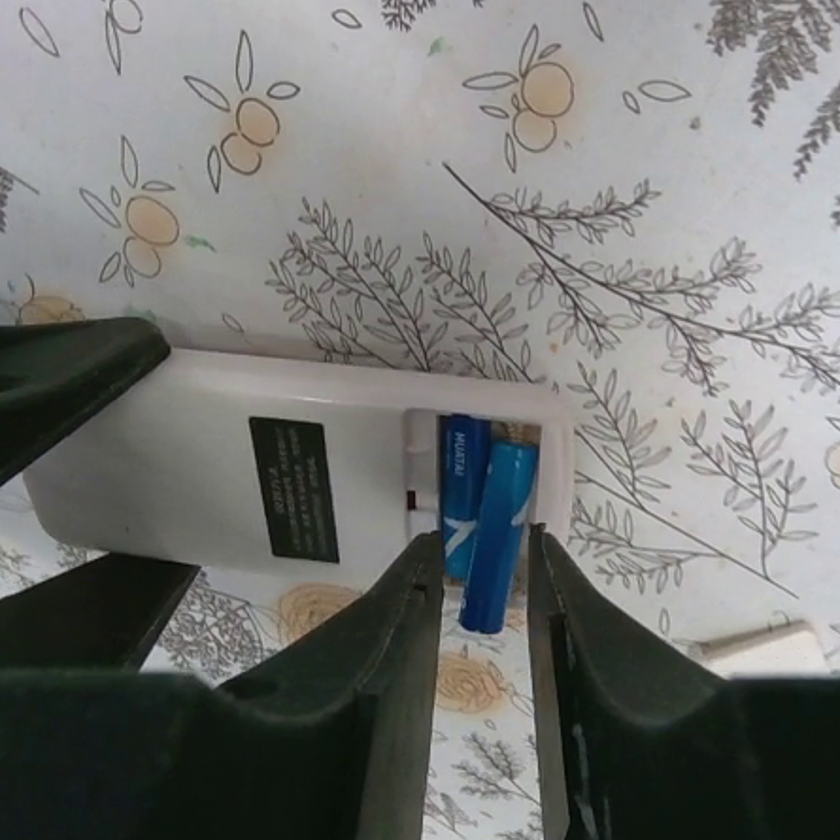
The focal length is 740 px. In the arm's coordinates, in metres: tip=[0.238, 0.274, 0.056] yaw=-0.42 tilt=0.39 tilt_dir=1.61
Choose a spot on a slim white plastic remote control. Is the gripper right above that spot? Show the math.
Slim white plastic remote control: pixel (206, 474)
Where the gripper would land: (495, 515)
Gap right in the picture ≈ -0.068 m
Gap up in the picture ≈ 0.003 m
Picture right, in the arm's axes = (cos(yaw), sin(yaw)) = (cos(-0.42), sin(-0.42)) = (0.913, -0.408)
Picture up, in the arm's axes = (-sin(yaw), cos(yaw)) = (0.408, 0.913)
Move = gap right × picture right + gap up × picture up = -0.068 × (0.913, -0.408) + 0.003 × (0.408, 0.913) = (-0.061, 0.030) m
Target = tip + move = (0.238, 0.274) + (-0.061, 0.030) = (0.177, 0.304) m
Length of the move = √((-0.061)² + 0.030²) = 0.068 m
Lined up (within 0.02 m)? 0.068 ≥ 0.02, so no
